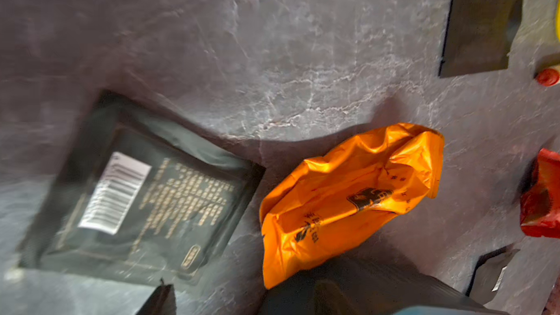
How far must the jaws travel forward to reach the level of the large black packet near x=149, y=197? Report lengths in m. 0.044 metres
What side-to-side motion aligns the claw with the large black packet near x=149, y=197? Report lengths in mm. 46 millimetres to the left
